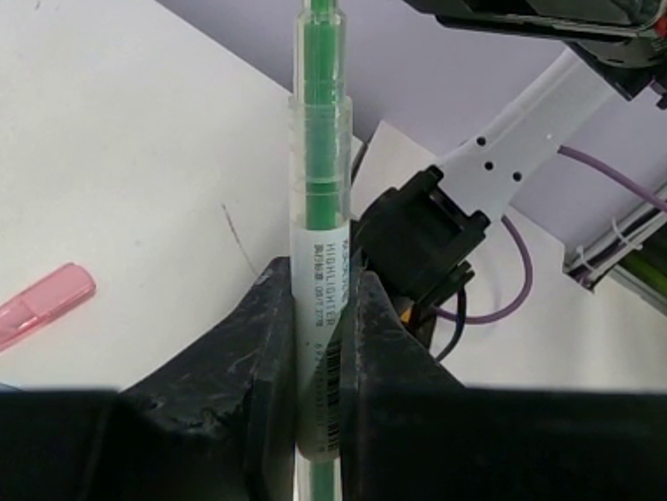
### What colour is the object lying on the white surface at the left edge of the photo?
pink

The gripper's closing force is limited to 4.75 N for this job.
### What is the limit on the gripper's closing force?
4.75 N

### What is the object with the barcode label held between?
It is held between the two black gripper jaws.

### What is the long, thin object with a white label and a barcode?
a highlighter

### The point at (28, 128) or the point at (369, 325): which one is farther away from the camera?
The point at (28, 128)

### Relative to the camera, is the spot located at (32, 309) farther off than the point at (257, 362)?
Yes

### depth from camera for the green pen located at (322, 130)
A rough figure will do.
10 centimetres

